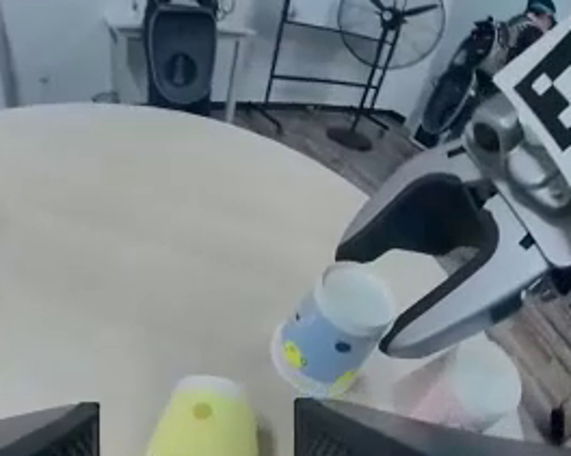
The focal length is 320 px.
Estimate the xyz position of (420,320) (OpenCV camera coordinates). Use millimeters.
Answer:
(73, 48, 170)

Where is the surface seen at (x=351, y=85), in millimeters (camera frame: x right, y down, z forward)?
(681, -1391, 3166)

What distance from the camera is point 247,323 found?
266mm

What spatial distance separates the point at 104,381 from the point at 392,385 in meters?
0.23

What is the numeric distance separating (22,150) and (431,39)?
3.05 m

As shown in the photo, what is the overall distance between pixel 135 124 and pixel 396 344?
516mm

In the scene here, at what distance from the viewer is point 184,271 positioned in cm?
28.9

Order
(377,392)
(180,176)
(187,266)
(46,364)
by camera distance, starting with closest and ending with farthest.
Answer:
(46,364), (377,392), (187,266), (180,176)

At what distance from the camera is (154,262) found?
28.6 cm

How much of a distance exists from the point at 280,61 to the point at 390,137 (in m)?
1.34

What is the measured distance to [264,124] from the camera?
2687 millimetres

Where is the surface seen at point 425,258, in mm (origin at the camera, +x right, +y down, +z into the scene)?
(174, 36, 407)

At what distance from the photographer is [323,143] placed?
8.820 feet

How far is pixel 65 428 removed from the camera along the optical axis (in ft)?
0.19

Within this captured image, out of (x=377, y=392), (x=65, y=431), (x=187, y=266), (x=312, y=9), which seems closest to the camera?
(x=65, y=431)

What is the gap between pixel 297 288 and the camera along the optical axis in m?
0.31

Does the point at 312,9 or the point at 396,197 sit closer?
the point at 396,197

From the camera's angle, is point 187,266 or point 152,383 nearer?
point 152,383

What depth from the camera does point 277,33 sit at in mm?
2408

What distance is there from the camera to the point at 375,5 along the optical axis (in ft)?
7.47

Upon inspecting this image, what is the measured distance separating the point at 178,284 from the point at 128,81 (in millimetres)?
2288

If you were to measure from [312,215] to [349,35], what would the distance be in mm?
2673

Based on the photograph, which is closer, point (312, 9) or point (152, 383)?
point (152, 383)
